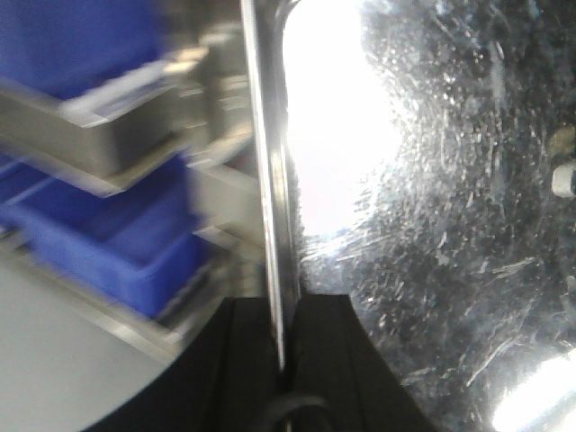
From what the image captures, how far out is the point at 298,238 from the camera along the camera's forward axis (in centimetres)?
16.9

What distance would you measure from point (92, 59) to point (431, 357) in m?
0.504

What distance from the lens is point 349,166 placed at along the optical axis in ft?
0.545

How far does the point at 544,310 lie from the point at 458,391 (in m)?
0.052

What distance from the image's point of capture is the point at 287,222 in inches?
6.53

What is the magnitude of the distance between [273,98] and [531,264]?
12.8 centimetres

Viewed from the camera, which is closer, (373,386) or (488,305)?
(373,386)

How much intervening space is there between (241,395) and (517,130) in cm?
14.9

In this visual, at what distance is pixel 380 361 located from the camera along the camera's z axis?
0.266ft

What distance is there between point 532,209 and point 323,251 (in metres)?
0.087

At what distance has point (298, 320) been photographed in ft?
0.310

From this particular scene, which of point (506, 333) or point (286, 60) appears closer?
point (286, 60)

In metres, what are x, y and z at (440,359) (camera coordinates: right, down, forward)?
(0.072, 0.072, 0.199)

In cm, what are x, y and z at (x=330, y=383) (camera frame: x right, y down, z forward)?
(0.9, 3.1, 7.5)

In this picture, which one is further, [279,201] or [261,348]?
[279,201]

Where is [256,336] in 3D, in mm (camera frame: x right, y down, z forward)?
(-4, 28, 91)

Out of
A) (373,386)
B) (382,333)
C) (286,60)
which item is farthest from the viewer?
(382,333)

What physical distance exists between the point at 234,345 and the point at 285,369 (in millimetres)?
11

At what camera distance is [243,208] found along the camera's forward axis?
43.1 cm

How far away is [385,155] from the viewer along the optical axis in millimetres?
168

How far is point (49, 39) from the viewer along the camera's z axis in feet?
1.614

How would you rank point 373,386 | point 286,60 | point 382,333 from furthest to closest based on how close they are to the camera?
point 382,333, point 286,60, point 373,386

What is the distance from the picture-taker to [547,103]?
0.169 metres
